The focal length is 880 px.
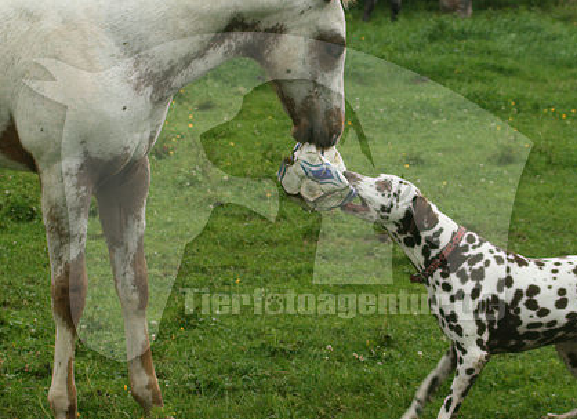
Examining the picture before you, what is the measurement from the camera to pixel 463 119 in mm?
11622

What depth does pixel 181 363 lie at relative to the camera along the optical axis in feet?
21.2

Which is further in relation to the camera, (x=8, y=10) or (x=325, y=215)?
(x=325, y=215)

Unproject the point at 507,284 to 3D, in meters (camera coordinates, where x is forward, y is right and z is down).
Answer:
(5.18, 1.29, 0.44)

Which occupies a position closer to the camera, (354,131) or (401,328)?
(401,328)

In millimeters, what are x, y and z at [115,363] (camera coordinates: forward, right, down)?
(6502, -1287, 1143)

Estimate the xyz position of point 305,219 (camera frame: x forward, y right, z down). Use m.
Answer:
(9.13, 0.18, 0.11)

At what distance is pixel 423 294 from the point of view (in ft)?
25.2

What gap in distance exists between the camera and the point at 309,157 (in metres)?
5.08

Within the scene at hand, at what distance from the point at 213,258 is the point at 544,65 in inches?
288

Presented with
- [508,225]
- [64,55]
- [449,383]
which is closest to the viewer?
[64,55]

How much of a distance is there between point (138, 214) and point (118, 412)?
1.32 m

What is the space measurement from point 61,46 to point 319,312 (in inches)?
138

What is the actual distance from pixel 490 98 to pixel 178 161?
454cm

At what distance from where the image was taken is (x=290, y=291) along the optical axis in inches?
300

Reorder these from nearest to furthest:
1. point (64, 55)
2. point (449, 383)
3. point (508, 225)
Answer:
point (64, 55), point (449, 383), point (508, 225)

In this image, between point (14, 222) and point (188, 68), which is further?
point (14, 222)

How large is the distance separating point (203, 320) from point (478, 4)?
12.3m

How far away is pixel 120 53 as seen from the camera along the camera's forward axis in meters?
4.70

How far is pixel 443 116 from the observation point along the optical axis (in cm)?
1167

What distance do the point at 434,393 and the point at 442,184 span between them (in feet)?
15.2

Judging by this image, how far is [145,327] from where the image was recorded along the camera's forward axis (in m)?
5.46

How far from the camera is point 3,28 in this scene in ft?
15.6
